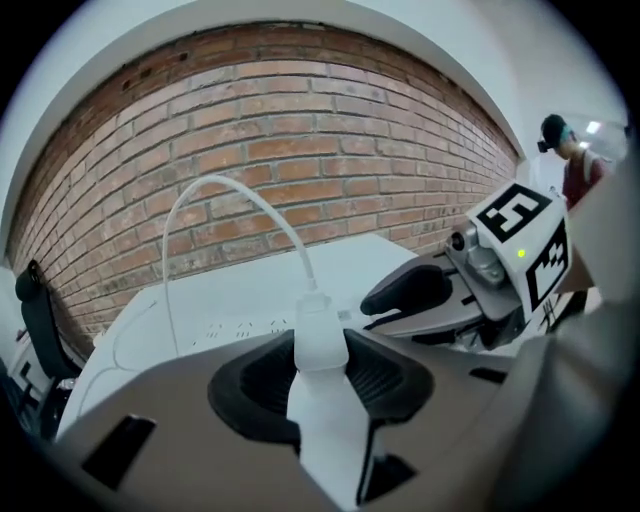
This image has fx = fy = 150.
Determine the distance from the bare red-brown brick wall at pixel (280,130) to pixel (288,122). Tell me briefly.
My estimate is 1.2 inches.
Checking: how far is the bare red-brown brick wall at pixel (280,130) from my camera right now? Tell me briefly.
Roughly 11.8 inches from the viewpoint.
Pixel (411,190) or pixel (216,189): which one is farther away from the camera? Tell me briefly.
Pixel (411,190), by depth.
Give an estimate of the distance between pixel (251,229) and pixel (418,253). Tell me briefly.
It comes to 27.1 inches.
